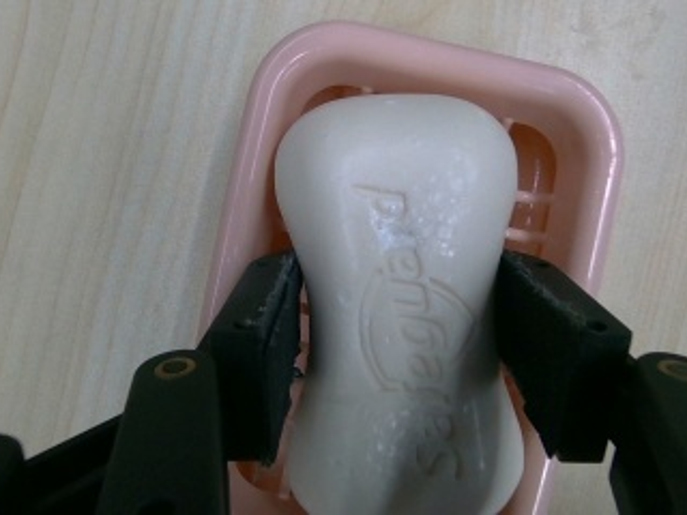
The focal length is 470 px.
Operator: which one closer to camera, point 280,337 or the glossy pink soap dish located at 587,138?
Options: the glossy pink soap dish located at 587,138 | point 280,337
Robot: point 280,337
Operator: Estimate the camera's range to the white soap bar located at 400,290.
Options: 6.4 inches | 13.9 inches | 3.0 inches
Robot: 3.0 inches
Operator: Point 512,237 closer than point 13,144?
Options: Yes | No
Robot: Yes
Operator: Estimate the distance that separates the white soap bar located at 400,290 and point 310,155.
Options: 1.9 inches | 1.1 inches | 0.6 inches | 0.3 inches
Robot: 1.1 inches
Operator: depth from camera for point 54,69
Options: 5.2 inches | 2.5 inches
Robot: 5.2 inches
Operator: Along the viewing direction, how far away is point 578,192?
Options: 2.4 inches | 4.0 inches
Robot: 4.0 inches
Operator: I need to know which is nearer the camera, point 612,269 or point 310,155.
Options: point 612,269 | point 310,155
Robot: point 310,155
